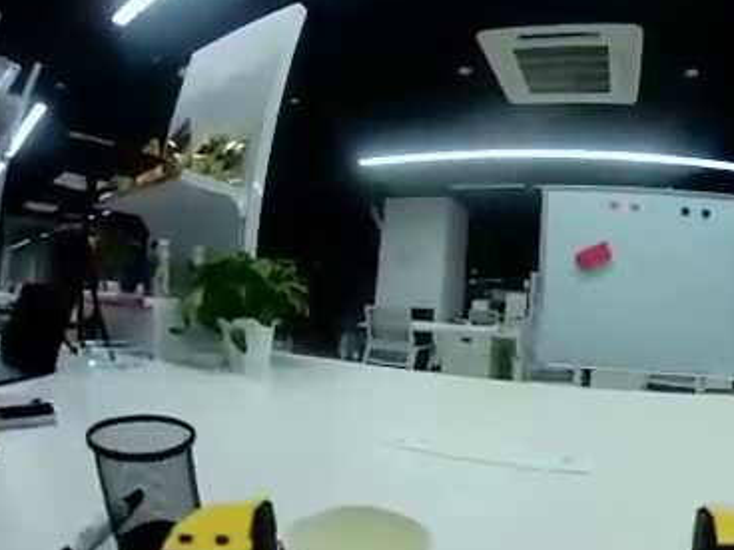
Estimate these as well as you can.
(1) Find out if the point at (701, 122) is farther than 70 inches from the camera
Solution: Yep
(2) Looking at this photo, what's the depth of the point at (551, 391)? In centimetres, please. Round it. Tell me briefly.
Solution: The point at (551, 391) appears at a camera distance of 90 centimetres.
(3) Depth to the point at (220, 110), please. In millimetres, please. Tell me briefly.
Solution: The camera sees the point at (220, 110) at a depth of 1543 millimetres.
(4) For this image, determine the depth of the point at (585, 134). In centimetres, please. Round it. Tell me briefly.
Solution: The point at (585, 134) lies at roughly 325 centimetres from the camera.
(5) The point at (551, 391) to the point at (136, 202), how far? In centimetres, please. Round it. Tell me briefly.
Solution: distance from the point at (551, 391) to the point at (136, 202) is roughly 155 centimetres
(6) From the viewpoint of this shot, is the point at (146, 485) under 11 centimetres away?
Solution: Nope
